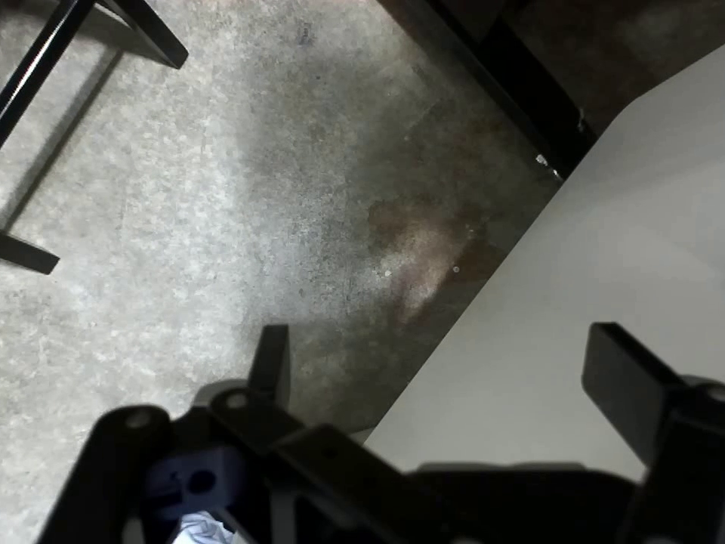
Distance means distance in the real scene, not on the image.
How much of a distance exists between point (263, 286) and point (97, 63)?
486 millimetres

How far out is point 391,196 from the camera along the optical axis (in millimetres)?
972

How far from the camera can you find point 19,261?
0.767m

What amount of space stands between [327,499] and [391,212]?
901 mm

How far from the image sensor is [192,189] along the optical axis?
0.951 m

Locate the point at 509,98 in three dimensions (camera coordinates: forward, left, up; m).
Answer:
(0.843, -0.219, 0.259)

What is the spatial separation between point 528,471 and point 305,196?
890 mm

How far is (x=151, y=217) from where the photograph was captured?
3.094 ft

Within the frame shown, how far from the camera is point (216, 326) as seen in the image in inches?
37.02

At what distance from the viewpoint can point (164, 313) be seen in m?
0.933

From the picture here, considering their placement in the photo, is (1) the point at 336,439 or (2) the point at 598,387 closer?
(1) the point at 336,439

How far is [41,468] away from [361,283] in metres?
0.615

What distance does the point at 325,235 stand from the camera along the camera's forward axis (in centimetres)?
96.3

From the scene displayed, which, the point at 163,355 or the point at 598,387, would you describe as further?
the point at 163,355

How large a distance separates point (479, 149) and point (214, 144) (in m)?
0.462

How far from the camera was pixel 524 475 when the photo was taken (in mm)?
96

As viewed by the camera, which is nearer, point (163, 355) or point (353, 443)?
point (353, 443)

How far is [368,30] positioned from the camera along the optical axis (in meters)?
0.981

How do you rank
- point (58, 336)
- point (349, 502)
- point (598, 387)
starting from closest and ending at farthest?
point (349, 502), point (598, 387), point (58, 336)

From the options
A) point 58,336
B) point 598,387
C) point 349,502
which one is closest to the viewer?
point 349,502

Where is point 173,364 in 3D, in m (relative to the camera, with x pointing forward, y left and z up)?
(0.928, 0.322, -0.158)

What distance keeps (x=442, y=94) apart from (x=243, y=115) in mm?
351

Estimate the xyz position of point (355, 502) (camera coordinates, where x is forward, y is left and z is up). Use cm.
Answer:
(8.0, 0.1, -3.3)
